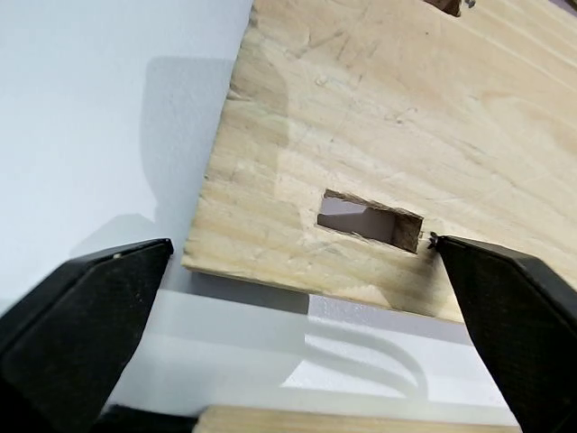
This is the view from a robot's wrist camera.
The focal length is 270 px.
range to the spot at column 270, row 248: 3.5 inches.
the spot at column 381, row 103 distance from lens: 4.1 inches.
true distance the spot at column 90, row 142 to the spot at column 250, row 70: 2.8 inches.
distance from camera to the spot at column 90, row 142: 4.3 inches.
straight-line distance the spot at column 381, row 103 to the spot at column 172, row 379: 5.3 inches.
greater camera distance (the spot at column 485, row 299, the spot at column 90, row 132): The spot at column 90, row 132.
